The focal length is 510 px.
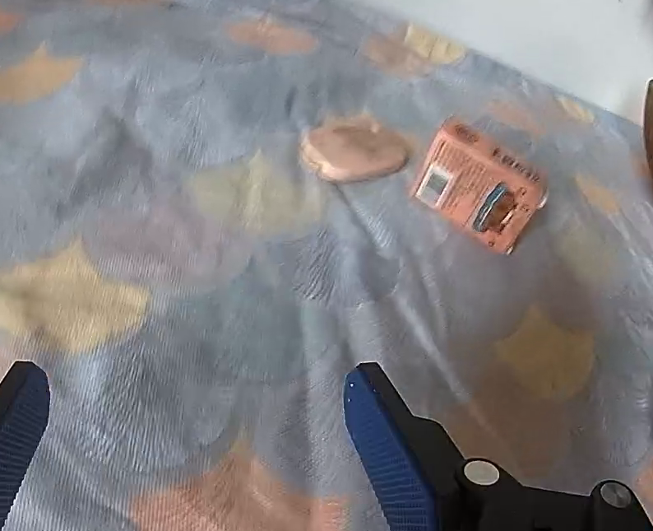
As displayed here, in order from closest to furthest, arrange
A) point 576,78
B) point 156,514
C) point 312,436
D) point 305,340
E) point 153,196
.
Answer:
1. point 156,514
2. point 312,436
3. point 305,340
4. point 153,196
5. point 576,78

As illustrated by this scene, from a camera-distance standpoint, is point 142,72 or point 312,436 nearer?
point 312,436

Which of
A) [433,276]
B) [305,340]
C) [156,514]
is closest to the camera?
[156,514]

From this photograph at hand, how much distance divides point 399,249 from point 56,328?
0.138 metres

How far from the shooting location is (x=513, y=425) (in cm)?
17.0

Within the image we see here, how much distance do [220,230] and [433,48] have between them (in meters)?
0.253

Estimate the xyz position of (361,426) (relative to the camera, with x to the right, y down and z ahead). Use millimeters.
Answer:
(9, 36, 110)

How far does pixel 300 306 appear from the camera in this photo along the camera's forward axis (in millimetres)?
176

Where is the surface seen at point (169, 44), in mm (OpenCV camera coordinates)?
(-79, -118, 240)

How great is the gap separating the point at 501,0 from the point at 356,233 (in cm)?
31.6

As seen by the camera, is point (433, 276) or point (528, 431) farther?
point (433, 276)

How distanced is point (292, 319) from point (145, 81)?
136 mm

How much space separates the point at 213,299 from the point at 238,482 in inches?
2.50

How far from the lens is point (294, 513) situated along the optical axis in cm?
12.8

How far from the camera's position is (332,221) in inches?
8.31

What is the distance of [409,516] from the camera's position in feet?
0.269

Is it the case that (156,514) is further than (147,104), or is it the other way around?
(147,104)

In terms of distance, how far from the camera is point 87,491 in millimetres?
112

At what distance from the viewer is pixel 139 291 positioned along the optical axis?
158 millimetres

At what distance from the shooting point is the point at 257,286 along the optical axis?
6.94 inches

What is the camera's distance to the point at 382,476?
3.79 inches

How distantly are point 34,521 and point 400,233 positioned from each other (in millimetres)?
176

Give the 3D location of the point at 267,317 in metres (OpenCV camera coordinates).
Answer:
(-0.019, 0.017, 0.169)
